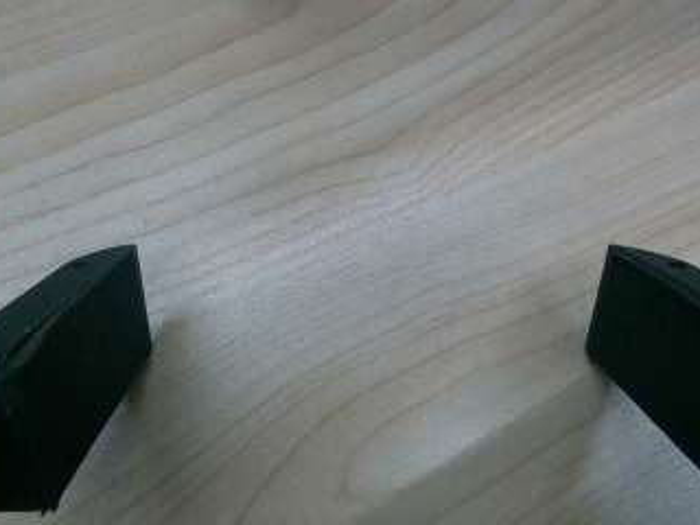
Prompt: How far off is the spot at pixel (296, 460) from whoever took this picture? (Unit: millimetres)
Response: 83 millimetres

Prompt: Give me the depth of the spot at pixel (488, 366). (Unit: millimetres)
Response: 92 millimetres

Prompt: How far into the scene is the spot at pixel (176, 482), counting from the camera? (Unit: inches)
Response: 3.2 inches

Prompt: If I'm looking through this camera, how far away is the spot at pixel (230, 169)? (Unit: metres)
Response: 0.108 metres

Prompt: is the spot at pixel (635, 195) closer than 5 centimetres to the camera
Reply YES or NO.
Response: NO

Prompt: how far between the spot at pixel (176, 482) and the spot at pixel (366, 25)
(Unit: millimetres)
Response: 121 millimetres

